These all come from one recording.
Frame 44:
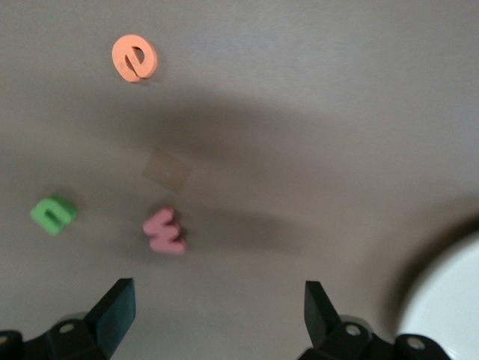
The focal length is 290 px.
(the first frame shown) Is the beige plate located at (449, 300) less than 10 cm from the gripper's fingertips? nope
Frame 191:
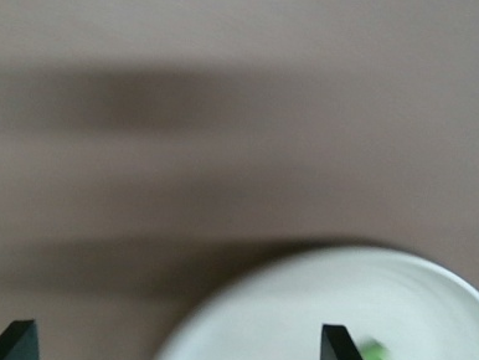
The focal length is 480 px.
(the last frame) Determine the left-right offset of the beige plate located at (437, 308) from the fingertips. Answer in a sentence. The lateral move that lines the hand up with the beige plate located at (437, 308) is 12.8 cm right.
